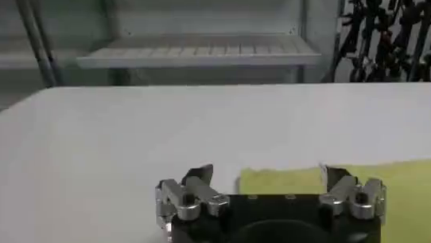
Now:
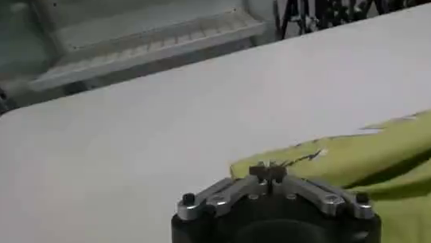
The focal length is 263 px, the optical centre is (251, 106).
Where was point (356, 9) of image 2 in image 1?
[421, 61]
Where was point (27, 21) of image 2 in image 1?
[94, 0]
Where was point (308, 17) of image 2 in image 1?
[366, 58]
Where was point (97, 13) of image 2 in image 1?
[158, 6]
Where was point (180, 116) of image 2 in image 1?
[214, 148]
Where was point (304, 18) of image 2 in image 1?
[362, 59]
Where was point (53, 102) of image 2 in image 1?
[90, 89]
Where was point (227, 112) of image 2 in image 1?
[268, 159]
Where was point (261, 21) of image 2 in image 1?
[316, 51]
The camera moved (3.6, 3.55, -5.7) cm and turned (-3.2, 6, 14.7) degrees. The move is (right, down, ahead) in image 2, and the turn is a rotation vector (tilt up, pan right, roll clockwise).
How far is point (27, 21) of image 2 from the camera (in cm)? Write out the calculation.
In image 1: (94, 0)
Lens distortion: small
With the camera's turn undone = (94, 0) rotated by (3.2, -6, -14.7) degrees = (23, 25)
Parallax in x = 23 − 27 = -4 px, too small to triangulate
Depth by eye ≈ 105.9 cm
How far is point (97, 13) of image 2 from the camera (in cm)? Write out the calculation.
In image 1: (158, 6)
Lens distortion: small
With the camera's turn undone = (158, 6) rotated by (3.2, -6, -14.7) degrees = (97, 16)
Parallax in y = 16 − 13 = 3 px, too small to triangulate
Depth by eye ≈ 119.4 cm
